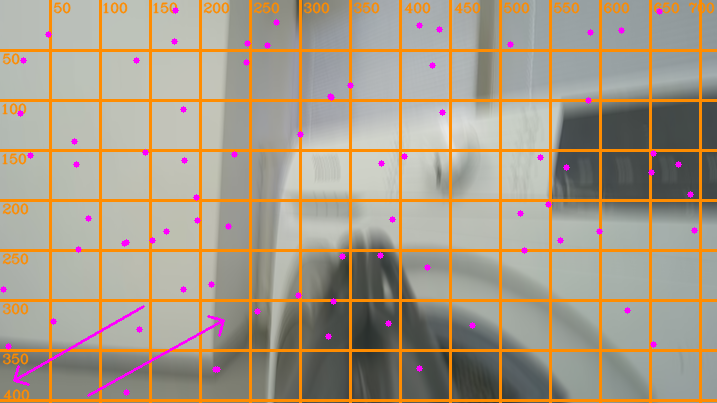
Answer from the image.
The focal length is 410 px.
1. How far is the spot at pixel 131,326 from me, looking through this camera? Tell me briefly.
I'd say 138.5 centimeters.
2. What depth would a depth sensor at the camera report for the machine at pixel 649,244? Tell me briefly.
24.8 centimeters from the camera.
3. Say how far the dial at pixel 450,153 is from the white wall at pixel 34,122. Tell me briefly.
Somewhere around 155.4 centimeters.
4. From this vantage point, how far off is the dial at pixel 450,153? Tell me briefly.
Estimated at 32.5 centimeters.
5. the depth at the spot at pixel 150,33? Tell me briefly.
Roughly 132.4 centimeters.
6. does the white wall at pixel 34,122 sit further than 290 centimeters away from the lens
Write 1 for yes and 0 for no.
0
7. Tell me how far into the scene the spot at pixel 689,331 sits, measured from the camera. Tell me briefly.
Estimated at 23.3 centimeters.
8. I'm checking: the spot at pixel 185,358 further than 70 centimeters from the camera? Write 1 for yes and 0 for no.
1
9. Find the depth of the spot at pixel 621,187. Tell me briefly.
It's 25.9 centimeters away.
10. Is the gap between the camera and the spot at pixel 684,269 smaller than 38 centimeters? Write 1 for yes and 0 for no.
1
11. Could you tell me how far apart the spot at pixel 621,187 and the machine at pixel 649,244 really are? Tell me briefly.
Roughly 3.8 centimeters in a straight line.
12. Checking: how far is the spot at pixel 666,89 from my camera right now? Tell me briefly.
It's about 24.9 centimeters away.
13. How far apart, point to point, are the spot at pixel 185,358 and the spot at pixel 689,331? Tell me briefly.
approx 151.7 centimeters
